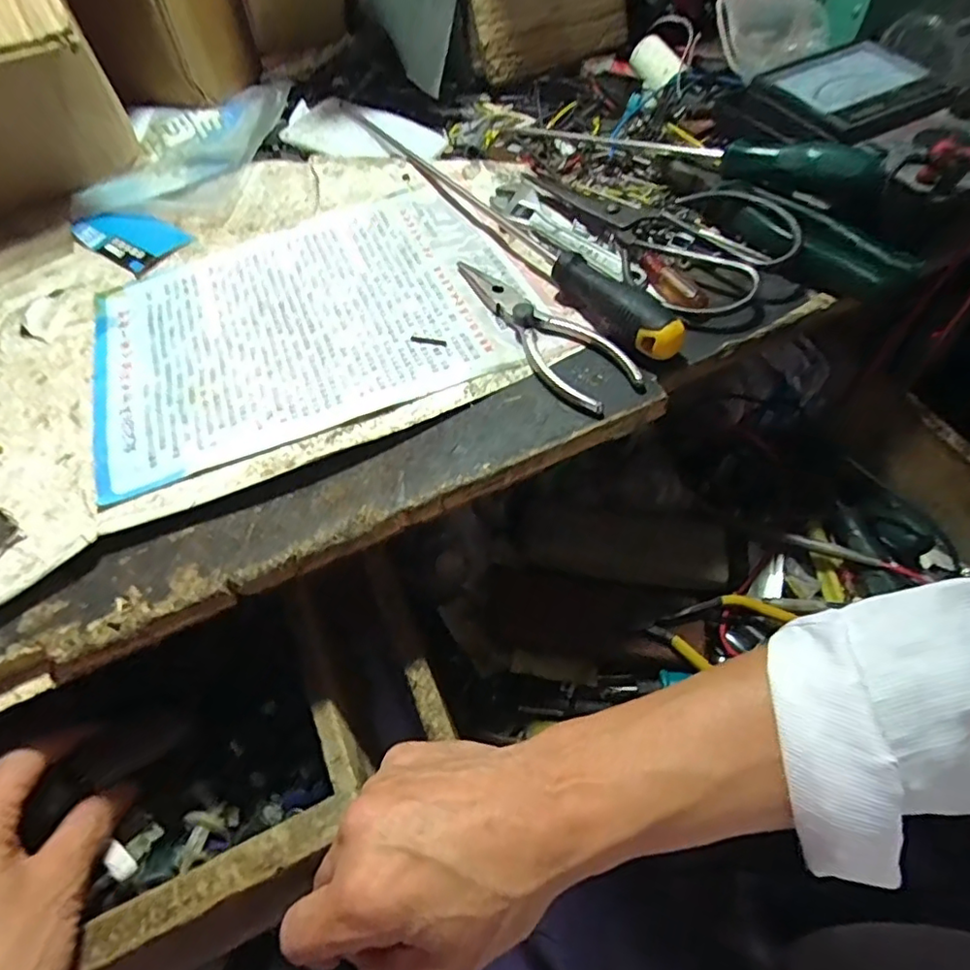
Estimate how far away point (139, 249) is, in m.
0.45
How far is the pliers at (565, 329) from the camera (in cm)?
35.8
